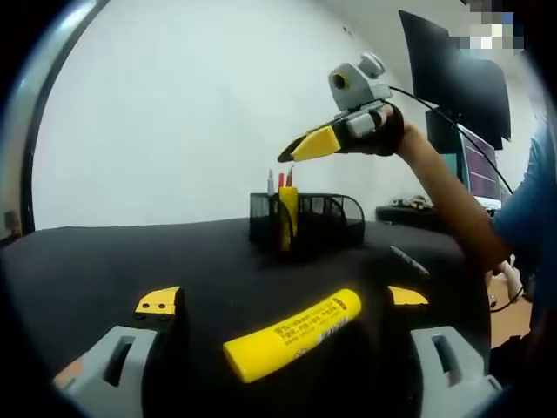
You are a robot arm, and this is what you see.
Tell me which of pixel (385, 212) and pixel (256, 232) sits nearer to the lens.
pixel (256, 232)
which is nearer, pixel (130, 200) or pixel (386, 196)
pixel (130, 200)
How far is pixel (388, 197) from where the picture was taken (metres)? Digits only.
1.311
Is pixel (199, 236) further back in the scene than pixel (416, 251)? Return a boolean.
True
How far is it from pixel (386, 196) over to pixel (199, 236) (metres)? Digits only.
1.370
